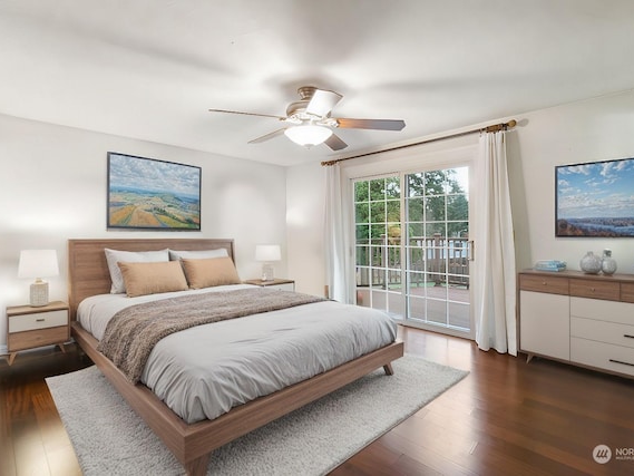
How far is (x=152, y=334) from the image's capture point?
226 centimetres

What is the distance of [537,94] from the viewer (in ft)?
9.68

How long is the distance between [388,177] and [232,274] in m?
2.48

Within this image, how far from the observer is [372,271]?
4.98 meters

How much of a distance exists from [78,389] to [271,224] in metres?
3.48

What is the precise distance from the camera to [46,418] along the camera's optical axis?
2347mm

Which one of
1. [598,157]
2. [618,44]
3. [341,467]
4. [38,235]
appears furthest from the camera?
[38,235]

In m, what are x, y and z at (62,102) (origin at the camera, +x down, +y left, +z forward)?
(-1.21, 2.27, 3.12)

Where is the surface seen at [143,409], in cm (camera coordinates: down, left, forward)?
(100, 101, 202)

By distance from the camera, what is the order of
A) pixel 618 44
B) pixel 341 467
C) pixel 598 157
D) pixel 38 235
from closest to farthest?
pixel 341 467 < pixel 618 44 < pixel 598 157 < pixel 38 235

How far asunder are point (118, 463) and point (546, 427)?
8.35 ft

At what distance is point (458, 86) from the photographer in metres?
2.79

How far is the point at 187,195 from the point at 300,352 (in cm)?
326

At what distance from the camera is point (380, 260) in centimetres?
487

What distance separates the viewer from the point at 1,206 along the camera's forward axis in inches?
134

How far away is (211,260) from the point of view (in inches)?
169

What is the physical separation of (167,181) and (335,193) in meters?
2.31

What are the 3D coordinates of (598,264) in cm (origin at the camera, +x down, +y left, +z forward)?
(24, -250, 293)

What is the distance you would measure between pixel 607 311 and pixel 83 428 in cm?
398

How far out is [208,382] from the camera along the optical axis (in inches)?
70.3

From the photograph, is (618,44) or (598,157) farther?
(598,157)

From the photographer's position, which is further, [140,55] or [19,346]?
[19,346]

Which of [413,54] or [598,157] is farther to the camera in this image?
[598,157]
